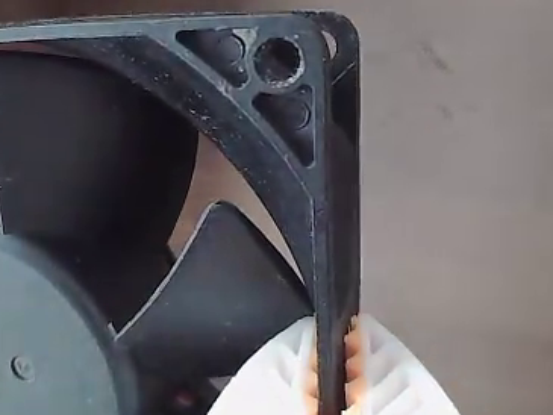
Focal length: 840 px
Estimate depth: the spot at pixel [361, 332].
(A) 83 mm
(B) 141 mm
B
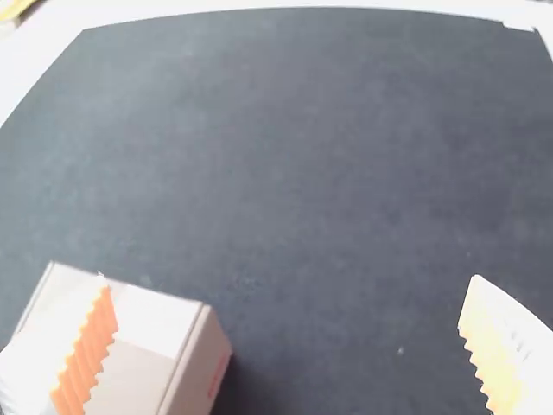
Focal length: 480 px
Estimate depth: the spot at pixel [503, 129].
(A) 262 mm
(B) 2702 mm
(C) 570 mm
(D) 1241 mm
C
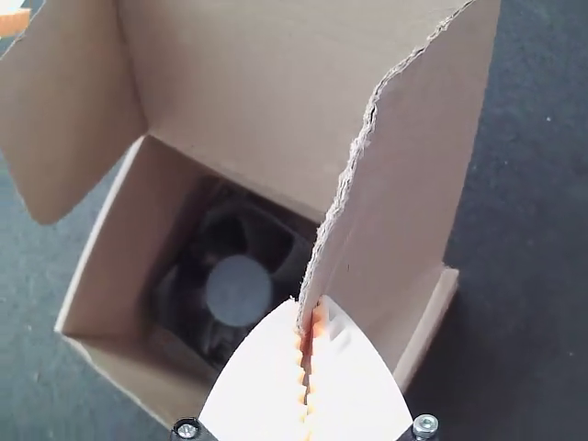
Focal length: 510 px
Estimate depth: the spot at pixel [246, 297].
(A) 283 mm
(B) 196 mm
A
